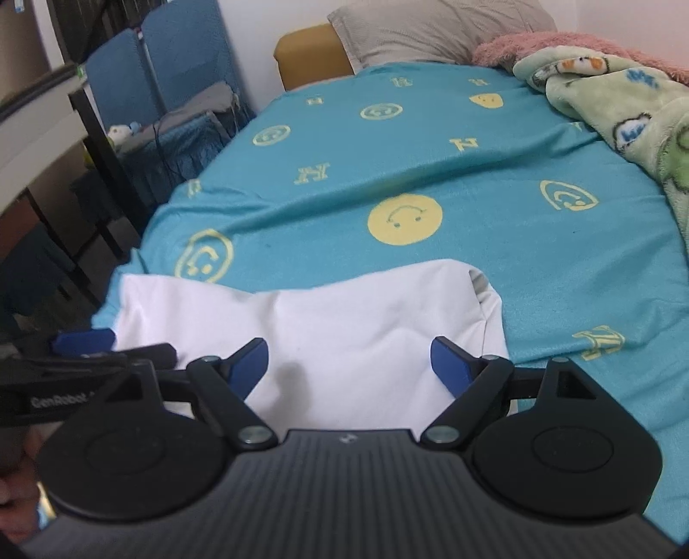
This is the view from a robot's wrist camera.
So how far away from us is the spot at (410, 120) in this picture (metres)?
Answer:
0.457 m.
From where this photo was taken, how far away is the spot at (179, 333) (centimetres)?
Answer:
20.6 cm.
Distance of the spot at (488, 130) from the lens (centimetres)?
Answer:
40.1 cm.
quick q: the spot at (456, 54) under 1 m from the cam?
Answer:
Yes.
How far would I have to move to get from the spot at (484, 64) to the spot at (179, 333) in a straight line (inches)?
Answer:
34.7 in.
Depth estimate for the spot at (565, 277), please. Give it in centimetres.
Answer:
20.9 cm.
